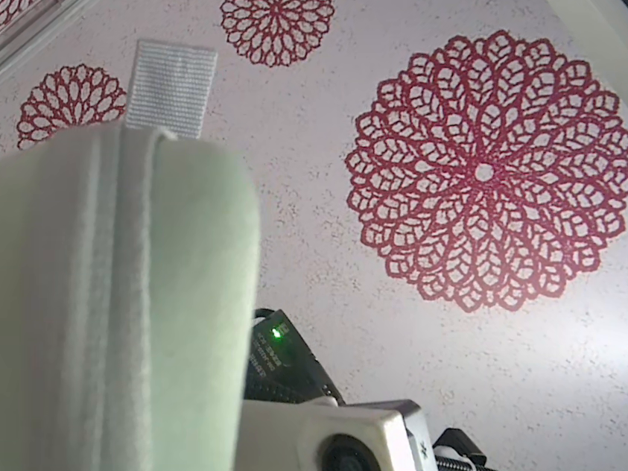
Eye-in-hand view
> Any idea how far point (571, 239) is from point (533, 327)?
[A] 13 centimetres
[B] 8 centimetres
[A] 13 centimetres
> How far is point (346, 381) from where the picture was taken?
[A] 84 centimetres
[B] 53 centimetres
[A] 84 centimetres
> how far away is point (313, 48) from the camera in this shot
[A] 82 centimetres
[B] 132 centimetres
[C] 52 centimetres
[A] 82 centimetres
> Given point (28, 58) and point (533, 327), return the one farther from the camera.
[A] point (28, 58)
[B] point (533, 327)
[B] point (533, 327)
> what depth is point (575, 185) at
[A] 88 centimetres
[B] 393 centimetres
[C] 186 centimetres
[D] 42 centimetres
[A] 88 centimetres
> Estimate the camera's range to point (548, 264).
[A] 803 centimetres
[B] 88 centimetres
[C] 384 centimetres
[D] 183 centimetres
[B] 88 centimetres
